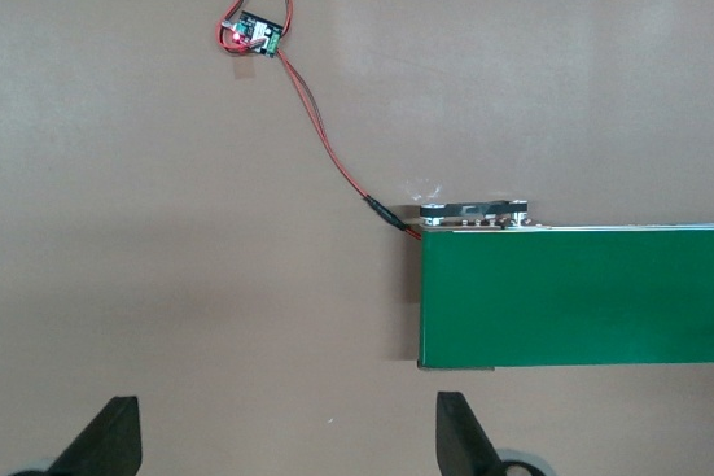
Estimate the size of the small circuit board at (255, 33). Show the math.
Actual size ≈ 5.2 cm
Endpoints: (233, 25), (277, 42)
Apparent size = √((277 - 233)² + (42 - 25)²) = 47 px
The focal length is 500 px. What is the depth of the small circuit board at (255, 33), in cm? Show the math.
Depth = focal length · actual size / apparent size = 500 · 5.2 / 47 = 55.3 cm
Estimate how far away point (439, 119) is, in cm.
56.7
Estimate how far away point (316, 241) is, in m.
0.587
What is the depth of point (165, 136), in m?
0.568
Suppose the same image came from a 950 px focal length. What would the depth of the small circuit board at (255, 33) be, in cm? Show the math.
Depth = focal length · actual size / apparent size = 950 · 5.2 / 47 = 105.1 cm
